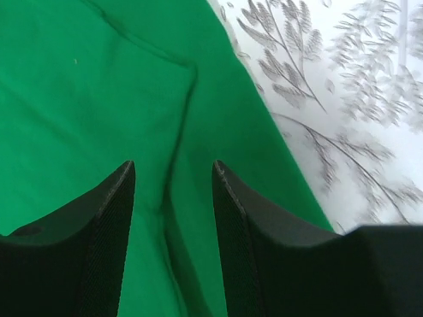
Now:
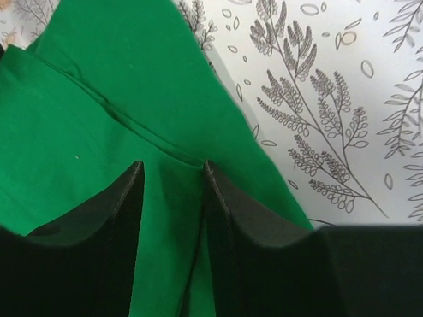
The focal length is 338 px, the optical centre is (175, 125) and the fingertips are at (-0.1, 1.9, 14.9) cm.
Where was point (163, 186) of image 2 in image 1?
[154, 85]
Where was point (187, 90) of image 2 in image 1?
[180, 8]
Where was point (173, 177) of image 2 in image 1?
[165, 78]
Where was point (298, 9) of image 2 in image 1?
out of view
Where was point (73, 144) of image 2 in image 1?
[72, 50]
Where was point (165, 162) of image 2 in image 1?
[158, 65]
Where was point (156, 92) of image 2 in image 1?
[151, 8]
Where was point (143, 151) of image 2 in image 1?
[139, 57]
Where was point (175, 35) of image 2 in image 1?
out of view
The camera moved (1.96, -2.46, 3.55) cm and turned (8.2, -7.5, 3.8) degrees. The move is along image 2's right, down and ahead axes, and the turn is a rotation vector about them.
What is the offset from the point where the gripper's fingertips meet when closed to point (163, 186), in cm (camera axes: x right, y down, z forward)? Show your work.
Same point in image 1: (154, 85)
Lens distortion: small
Without the rotation = (154, 85) rotated by (-8.2, 7.5, -3.8) degrees = (197, 134)
Shift in y = 134 - 186 = -52 px
Pixels from centre = 134 - 125 = 9 px
Depth = (focal length * move down - pixels from centre * move ahead) / shift = (338 * (-2.46) - 9 * 3.55) / (-52) = (-831.48 - 31.95) / (-52) = -863.43 / (-52) = 16.6 cm
Right of the camera = (x - centre x) * depth / focal length = (163 - 175) * 16.6 / 338 = -0.6 cm
Down from the camera = (y - centre y) * depth / focal length = (186 - 125) * 16.6 / 338 = 3.0 cm
Offset = (right, down, depth) - fingertips = (-0.6, 3.0, 16.6) - (-0.1, 1.9, 14.9) = (-0.5, 1.1, 1.7) cm
If I closed now, would that point be between the fingertips? no
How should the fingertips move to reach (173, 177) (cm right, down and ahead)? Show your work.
Same point in image 1: (165, 78)
Lens distortion: small
Without the rotation = (165, 78) rotated by (-8.2, 7.5, -3.8) degrees = (208, 126)
Shift in y = 126 - 177 = -51 px
Pixels from centre = 126 - 125 = 1 px
Depth = (focal length * move down - pixels from centre * move ahead) / shift = (338 * (-2.46) - 1 * 3.55) / (-51) = (-831.48 - 3.55) / (-51) = -835.03 / (-51) = 16.4 cm
Right of the camera = (x - centre x) * depth / focal length = (173 - 175) * 16.4 / 338 = -0.1 cm
Down from the camera = (y - centre y) * depth / focal length = (177 - 125) * 16.4 / 338 = 2.5 cm
Offset = (right, down, depth) - fingertips = (-0.1, 2.5, 16.4) - (-0.1, 1.9, 14.9) = (0.0, 0.6, 1.5) cm
If I closed now, would that point be between the fingertips? maybe
